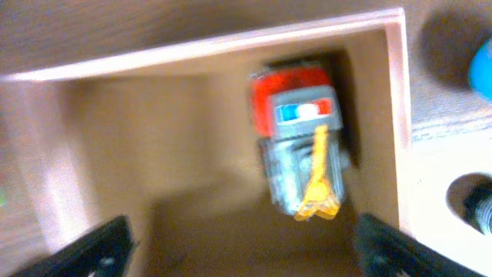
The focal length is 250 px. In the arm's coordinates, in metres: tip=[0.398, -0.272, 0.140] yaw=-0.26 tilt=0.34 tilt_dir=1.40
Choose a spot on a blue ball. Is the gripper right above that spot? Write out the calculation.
Blue ball: pixel (480, 68)
Where the gripper would land: (251, 157)
Offset right in the image: about 0.180 m
Offset up in the image: about 0.079 m
Image right, in the arm's axes = (cos(yaw), sin(yaw)) = (cos(-0.26), sin(-0.26)) = (0.966, -0.257)
Image up, in the arm's axes = (-sin(yaw), cos(yaw)) = (0.257, 0.966)
Move = offset right * image right + offset up * image up = 0.180 * (0.966, -0.257) + 0.079 * (0.257, 0.966) = (0.194, 0.030) m
New position = tip + move = (0.398, -0.272) + (0.194, 0.030) = (0.592, -0.242) m
Distance to move = sqrt(0.194^2 + 0.030^2) = 0.196 m
Lined up (within 0.02 m)? 0.196 >= 0.02, so no
